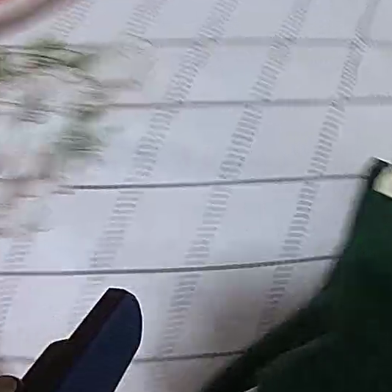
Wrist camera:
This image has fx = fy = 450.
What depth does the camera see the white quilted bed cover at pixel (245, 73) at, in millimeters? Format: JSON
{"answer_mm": 293}

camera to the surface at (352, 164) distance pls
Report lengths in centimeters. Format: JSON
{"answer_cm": 27.1}

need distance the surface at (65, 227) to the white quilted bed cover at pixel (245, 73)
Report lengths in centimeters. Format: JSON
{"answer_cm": 15.5}

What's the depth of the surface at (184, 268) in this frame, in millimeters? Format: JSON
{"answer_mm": 268}

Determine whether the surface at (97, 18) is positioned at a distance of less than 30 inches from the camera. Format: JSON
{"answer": true}

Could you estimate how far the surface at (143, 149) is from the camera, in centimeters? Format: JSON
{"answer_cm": 28.6}

